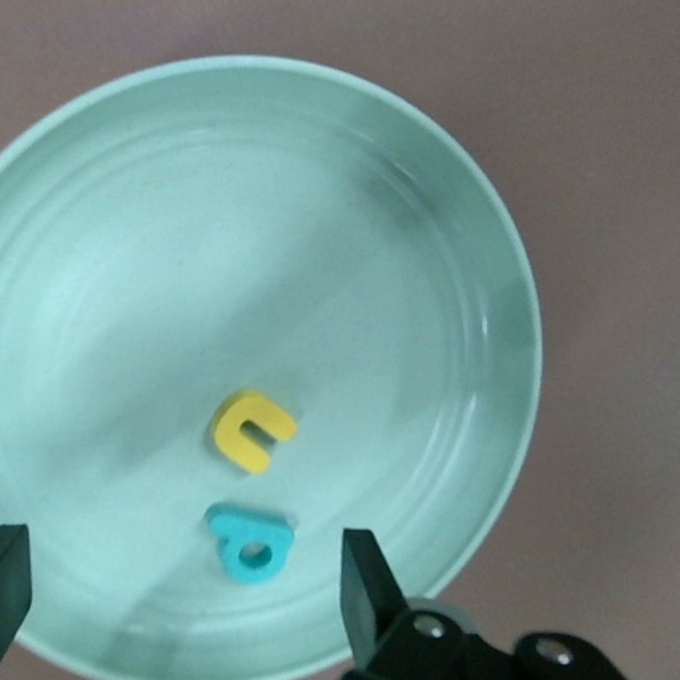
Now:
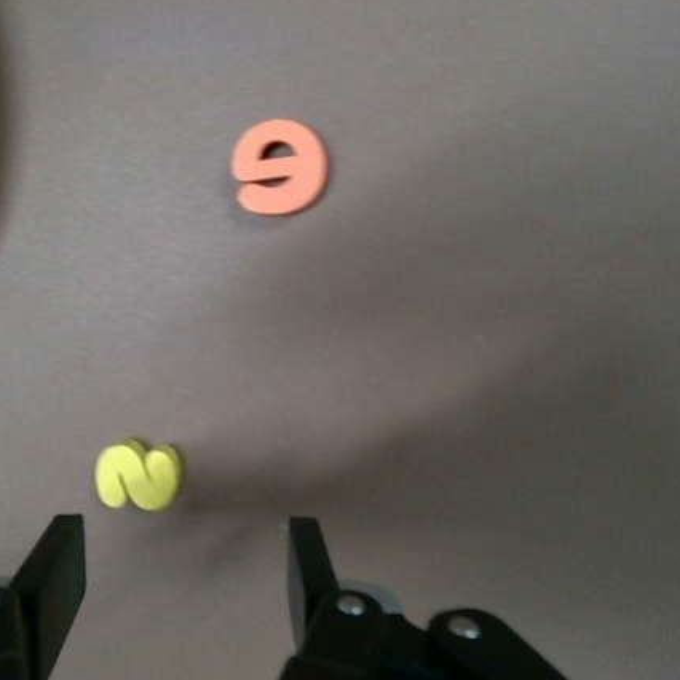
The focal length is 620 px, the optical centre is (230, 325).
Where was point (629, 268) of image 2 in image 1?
out of view
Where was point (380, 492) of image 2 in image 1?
out of view
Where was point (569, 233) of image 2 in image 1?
out of view
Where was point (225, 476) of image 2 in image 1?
out of view
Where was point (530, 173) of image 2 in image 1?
out of view
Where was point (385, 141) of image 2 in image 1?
out of view
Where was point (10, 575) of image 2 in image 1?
on the gripper
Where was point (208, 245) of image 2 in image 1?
out of view
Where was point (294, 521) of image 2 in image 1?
on the gripper
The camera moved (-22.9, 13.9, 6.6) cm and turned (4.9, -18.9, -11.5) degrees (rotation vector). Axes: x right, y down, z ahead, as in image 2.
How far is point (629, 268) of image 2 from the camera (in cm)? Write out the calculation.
Match in image 1: out of view, so can't triangulate
Estimated depth ~ 16.9 cm
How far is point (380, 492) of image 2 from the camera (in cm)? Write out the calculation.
Match in image 1: out of view, so can't triangulate
Estimated depth ~ 18.6 cm
